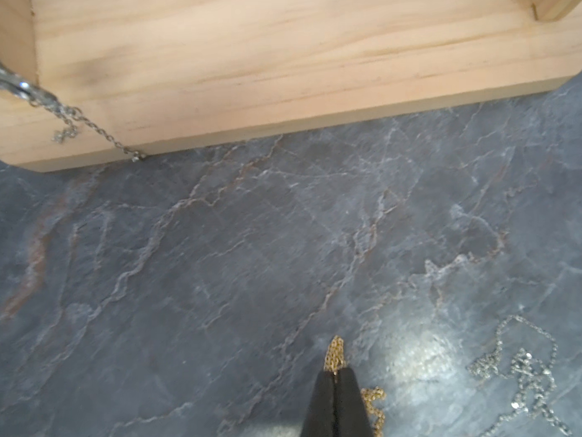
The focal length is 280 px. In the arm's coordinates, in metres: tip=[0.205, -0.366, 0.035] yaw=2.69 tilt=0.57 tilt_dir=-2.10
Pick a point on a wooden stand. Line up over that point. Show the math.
Wooden stand: pixel (192, 63)
Where the gripper would land: (326, 364)
Error right in the image: about -0.053 m
Error up in the image: about 0.111 m
Image right, in the arm's axes = (cos(yaw), sin(yaw)) = (cos(2.69), sin(2.69)) = (-0.900, 0.436)
Image up, in the arm's axes = (-sin(yaw), cos(yaw)) = (-0.436, -0.900)
Move = error right * image right + error up * image up = -0.053 * (-0.900, 0.436) + 0.111 * (-0.436, -0.900) = (-0.001, -0.123) m
New position = tip + move = (0.205, -0.366) + (-0.001, -0.123) = (0.204, -0.489) m
Distance to move = sqrt((-0.001)^2 + (-0.123)^2) = 0.123 m
Lined up already (within 0.02 m)? 0.123 >= 0.02, so no
